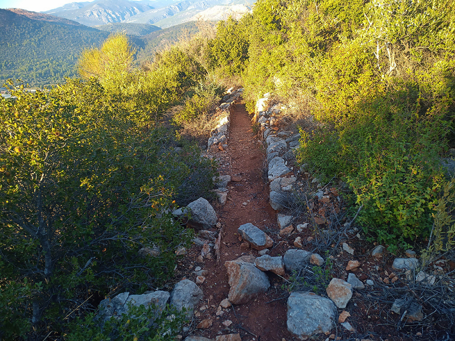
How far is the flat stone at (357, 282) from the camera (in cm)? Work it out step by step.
Opposite edges: (348, 273), (364, 288)
Physical size ≈ 24.0 cm
Apparent size = sqrt((364 - 348)^2 + (288 - 273)^2) = 22 px
Focal length ≈ 240 px
Distance = focal length * physical size / apparent size = 240 * 24.0 / 22 = 261.8 cm
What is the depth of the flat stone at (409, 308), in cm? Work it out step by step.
Opposite edges: (392, 304), (423, 317)
Physical size ≈ 31.6 cm
Apparent size = sqrt((423 - 392)^2 + (317 - 304)^2) = 34 px
Distance = focal length * physical size / apparent size = 240 * 31.6 / 34 = 223.1 cm
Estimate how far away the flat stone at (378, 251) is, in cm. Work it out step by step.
Opposite edges: (380, 245), (377, 257)
Physical size ≈ 16.1 cm
Apparent size = sqrt((380 - 377)^2 + (257 - 245)^2) = 12 px
Distance = focal length * physical size / apparent size = 240 * 16.1 / 12 = 322.0 cm
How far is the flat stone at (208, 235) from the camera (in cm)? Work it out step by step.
Opposite edges: (198, 233), (217, 236)
Physical size ≈ 34.0 cm
Apparent size = sqrt((217 - 198)^2 + (236 - 233)^2) = 19 px
Distance = focal length * physical size / apparent size = 240 * 34.0 / 19 = 429.5 cm
